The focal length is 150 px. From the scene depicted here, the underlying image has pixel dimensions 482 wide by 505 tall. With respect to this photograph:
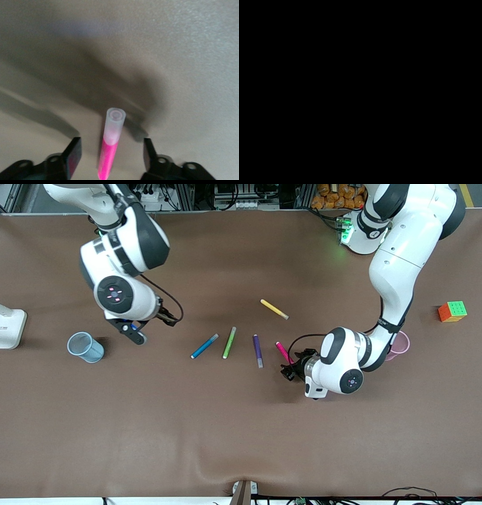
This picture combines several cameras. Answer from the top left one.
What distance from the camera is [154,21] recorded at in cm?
8.1

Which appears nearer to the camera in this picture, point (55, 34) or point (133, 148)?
point (55, 34)

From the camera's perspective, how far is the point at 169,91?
4.40 inches

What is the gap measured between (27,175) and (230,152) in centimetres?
19.4

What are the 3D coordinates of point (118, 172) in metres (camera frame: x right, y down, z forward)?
(-0.001, 0.116, 0.213)

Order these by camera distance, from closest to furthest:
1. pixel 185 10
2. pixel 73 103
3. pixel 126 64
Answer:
pixel 185 10, pixel 126 64, pixel 73 103

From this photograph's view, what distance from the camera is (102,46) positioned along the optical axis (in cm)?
9.3

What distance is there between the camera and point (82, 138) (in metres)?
0.16

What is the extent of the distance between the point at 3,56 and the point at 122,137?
118 millimetres

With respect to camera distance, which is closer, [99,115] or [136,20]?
[136,20]

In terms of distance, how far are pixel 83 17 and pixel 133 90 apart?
2.31 inches

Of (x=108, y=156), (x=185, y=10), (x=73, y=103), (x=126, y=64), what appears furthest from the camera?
(x=108, y=156)

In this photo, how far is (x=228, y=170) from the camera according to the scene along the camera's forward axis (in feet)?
0.62

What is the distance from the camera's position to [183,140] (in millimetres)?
153

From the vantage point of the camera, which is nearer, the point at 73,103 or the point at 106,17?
the point at 106,17

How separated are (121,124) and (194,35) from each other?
8.6 cm

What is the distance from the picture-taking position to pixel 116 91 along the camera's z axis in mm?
115

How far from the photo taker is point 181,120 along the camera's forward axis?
132 mm

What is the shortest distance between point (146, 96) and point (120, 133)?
4.5 cm

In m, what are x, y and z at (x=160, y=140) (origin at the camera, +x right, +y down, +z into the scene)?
(0.042, 0.051, 0.154)

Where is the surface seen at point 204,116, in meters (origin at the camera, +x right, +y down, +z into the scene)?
(0.072, 0.022, 0.127)

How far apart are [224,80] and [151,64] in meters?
0.05

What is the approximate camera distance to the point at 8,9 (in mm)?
82
